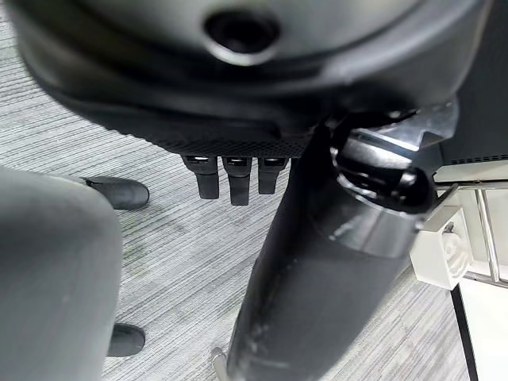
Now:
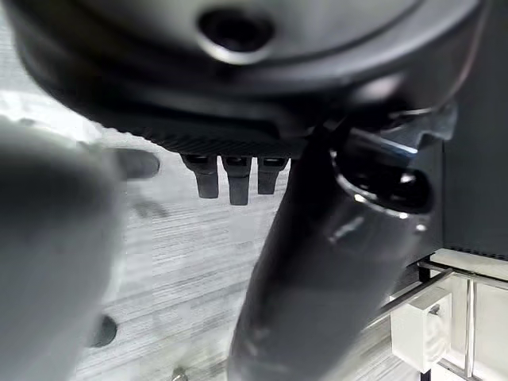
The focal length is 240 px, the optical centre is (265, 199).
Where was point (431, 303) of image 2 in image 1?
[444, 223]
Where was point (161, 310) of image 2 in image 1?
[181, 303]
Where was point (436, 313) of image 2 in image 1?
[451, 231]
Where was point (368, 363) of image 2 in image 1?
[396, 294]
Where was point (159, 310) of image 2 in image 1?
[179, 303]
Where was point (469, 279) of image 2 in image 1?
[476, 188]
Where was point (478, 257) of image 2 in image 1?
[480, 164]
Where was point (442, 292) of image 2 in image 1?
[452, 209]
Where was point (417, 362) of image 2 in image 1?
[443, 281]
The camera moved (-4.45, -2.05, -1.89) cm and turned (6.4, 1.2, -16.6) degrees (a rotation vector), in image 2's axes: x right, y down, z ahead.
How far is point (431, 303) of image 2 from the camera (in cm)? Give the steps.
Same point in image 1: (444, 223)
Lens distortion: small
Corrected for the turn = (444, 223) rotated by (-6.4, -1.2, 16.6) degrees = (423, 300)
Disparity in x = 423 - 431 = -8 px, too small to triangulate
Depth: about 91.2 cm
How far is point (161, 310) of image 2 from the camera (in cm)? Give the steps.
Same point in image 1: (181, 303)
Lens distortion: small
Corrected for the turn = (181, 303) rotated by (-6.4, -1.2, 16.6) degrees = (139, 306)
Disparity in x = 139 - 161 = -22 px
Pixels from centre = 139 - 265 = -126 px
Depth = (focal length * move right - pixels from centre * move ahead) / disparity = (240 * (-4.45) - (-126) * (-1.89)) / (-22) = (-1068 - 238.14) / (-22) = -1306.14 / (-22) = 59.4 cm
